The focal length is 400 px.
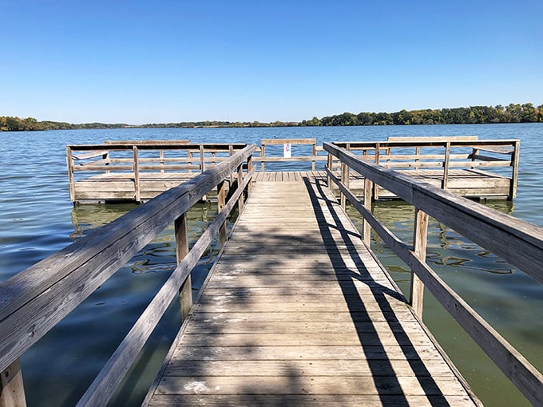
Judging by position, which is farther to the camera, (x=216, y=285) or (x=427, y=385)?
(x=216, y=285)

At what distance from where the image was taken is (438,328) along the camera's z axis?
398cm

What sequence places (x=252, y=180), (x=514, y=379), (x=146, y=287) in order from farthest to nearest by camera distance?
(x=252, y=180) > (x=146, y=287) > (x=514, y=379)

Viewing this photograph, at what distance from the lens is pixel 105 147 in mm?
9922

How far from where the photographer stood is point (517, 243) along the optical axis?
1.43 m

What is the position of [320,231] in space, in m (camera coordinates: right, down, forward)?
(0.69, 0.39, 5.62)

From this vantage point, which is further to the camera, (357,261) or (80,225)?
(80,225)

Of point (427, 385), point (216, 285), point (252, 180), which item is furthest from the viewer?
point (252, 180)

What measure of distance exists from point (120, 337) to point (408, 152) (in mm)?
28409

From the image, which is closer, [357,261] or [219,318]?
[219,318]

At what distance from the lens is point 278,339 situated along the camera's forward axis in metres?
2.67

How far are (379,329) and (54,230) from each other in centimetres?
789

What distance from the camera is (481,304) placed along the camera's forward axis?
4.64 m

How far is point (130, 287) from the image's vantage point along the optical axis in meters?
5.39

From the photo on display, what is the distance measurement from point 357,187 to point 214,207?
3806 mm

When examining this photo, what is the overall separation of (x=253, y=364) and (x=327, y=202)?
5647 mm

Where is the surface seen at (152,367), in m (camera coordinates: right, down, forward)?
(-1.00, 1.39, 3.37)

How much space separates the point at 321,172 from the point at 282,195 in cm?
434

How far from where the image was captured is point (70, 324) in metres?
4.33

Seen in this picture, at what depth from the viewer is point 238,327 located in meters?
2.85

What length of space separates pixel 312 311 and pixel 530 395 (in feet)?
5.92

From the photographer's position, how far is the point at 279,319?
2.96 m

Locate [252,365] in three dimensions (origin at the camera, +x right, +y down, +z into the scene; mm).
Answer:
(-112, 962, 2371)
